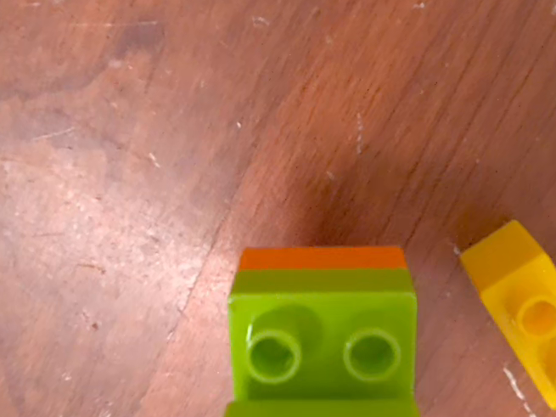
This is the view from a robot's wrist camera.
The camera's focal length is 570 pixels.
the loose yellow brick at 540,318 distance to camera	11.2 cm
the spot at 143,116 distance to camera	12.9 cm
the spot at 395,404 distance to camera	9.3 cm
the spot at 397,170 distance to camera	12.7 cm
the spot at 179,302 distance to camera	14.1 cm
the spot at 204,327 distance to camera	14.2 cm
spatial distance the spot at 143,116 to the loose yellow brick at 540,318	9.3 cm
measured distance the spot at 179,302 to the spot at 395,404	6.5 cm
